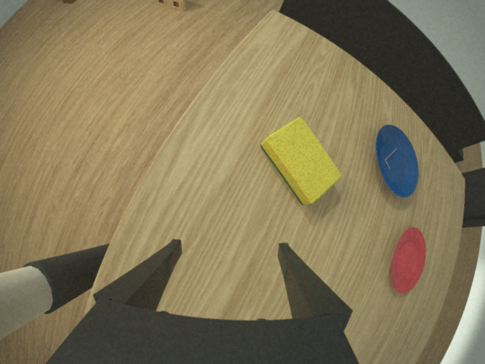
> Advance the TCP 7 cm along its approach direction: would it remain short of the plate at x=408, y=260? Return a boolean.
True
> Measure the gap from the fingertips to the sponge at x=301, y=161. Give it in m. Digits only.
0.18
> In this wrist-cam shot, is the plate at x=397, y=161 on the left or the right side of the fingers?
right
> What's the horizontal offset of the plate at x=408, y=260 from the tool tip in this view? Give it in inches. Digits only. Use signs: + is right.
+15
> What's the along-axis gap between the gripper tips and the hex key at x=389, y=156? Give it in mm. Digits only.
225
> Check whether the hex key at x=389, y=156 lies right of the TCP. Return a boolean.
True
